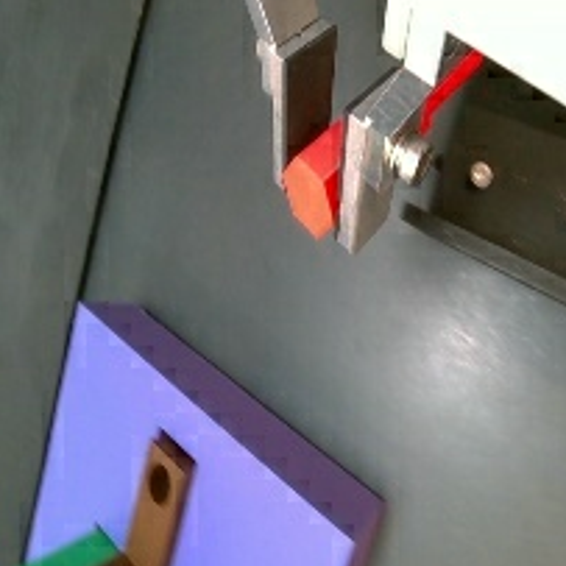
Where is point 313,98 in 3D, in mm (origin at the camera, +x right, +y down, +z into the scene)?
(11, -47, 149)

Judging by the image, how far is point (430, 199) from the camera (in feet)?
0.82

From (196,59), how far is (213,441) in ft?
0.72

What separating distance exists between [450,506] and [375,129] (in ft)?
0.62

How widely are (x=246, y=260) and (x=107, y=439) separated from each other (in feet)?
0.44

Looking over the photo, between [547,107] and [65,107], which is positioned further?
[65,107]

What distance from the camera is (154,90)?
0.37 meters

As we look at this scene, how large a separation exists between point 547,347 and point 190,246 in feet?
0.81

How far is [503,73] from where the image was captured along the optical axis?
0.22 metres

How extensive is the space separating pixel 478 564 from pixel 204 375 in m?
0.19

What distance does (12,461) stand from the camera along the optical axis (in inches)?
16.32

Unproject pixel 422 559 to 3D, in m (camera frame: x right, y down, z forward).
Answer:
(0.080, 0.119, 0.246)

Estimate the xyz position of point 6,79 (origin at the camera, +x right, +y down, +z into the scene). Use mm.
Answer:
(-219, -121, 353)

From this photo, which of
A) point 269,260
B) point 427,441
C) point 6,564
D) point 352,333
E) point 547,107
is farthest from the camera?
point 6,564

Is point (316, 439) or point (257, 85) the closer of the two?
point (316, 439)

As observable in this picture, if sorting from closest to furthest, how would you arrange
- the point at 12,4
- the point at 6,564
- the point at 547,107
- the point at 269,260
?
the point at 547,107 → the point at 269,260 → the point at 12,4 → the point at 6,564

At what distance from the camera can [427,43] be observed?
0.10 meters

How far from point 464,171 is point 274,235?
12.7 centimetres

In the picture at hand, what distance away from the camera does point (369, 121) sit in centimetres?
11.5

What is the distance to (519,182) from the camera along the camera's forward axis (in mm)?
219

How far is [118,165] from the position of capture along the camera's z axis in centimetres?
38.8

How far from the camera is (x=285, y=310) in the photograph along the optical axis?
0.30m

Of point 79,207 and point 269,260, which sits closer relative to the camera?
point 269,260
